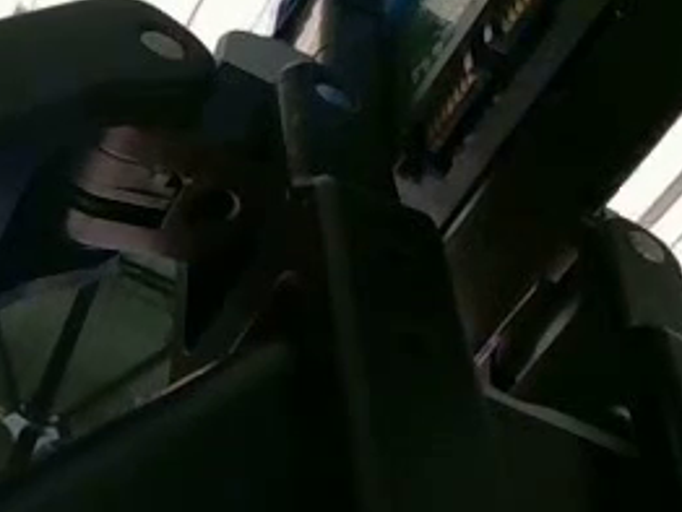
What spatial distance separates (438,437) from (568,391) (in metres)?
0.045

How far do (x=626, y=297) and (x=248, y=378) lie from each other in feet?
0.168

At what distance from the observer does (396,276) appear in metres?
0.090

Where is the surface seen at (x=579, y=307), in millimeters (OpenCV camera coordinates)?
(28, 6, 123)

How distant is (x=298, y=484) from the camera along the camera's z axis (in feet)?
0.252

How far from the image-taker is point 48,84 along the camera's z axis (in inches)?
3.75

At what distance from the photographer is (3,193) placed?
0.315 feet

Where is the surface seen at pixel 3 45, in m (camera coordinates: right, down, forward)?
(-0.032, -0.020, 0.096)

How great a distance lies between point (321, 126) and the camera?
11.0 centimetres

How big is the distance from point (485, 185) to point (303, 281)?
4.1 cm

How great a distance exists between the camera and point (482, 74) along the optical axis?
0.393 ft

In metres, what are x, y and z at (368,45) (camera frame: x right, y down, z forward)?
(0.004, -0.029, 0.141)

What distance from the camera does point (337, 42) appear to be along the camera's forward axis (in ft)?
0.448

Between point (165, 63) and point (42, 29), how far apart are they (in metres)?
0.013

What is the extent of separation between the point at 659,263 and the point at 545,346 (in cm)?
1.7

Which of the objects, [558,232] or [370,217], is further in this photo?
[558,232]

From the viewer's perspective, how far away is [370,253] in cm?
9.1

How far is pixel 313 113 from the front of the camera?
0.112 meters

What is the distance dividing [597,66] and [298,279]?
0.046 m
